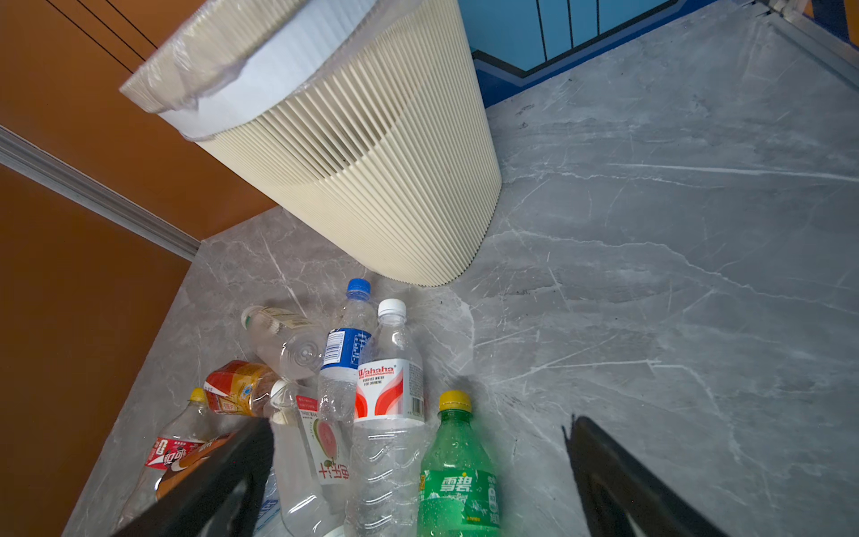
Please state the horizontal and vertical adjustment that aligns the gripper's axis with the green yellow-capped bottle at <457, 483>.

Right by 2.9 centimeters, down by 14.8 centimeters

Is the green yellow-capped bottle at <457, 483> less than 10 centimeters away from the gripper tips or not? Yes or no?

No

